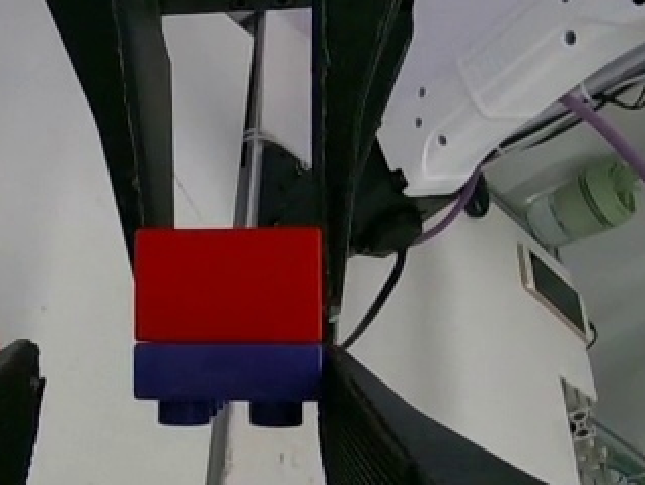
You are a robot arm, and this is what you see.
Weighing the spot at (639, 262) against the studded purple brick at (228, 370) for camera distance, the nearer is the studded purple brick at (228, 370).
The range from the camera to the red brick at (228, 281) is 0.13 metres.
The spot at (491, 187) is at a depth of 1.10 metres.
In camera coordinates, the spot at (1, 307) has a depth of 0.42 metres.
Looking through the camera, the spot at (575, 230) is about 1.12 metres away.
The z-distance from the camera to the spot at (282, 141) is 0.72 metres.
